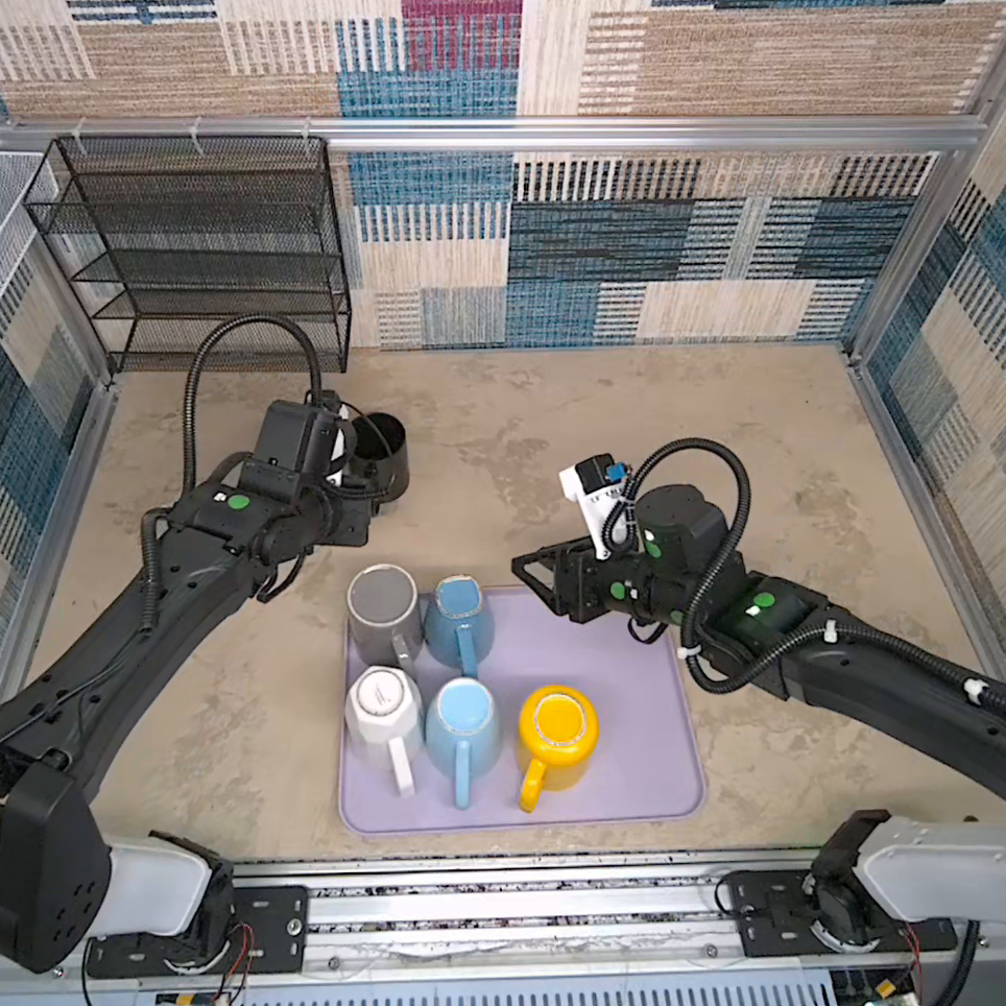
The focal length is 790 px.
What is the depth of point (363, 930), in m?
0.76
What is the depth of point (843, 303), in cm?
121.7
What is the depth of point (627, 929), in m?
0.76
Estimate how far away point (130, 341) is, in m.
1.14
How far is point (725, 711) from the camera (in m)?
0.88
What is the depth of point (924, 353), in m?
1.12
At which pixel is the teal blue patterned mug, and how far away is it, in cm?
(458, 627), 84.8 cm
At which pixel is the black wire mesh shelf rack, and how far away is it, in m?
(186, 253), 1.122 m
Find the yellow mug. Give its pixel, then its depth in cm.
(560, 726), 77.1 cm
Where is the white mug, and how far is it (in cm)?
(383, 716), 76.9 cm
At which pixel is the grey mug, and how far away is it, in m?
(382, 602), 0.846 m
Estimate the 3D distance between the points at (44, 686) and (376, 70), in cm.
74.8
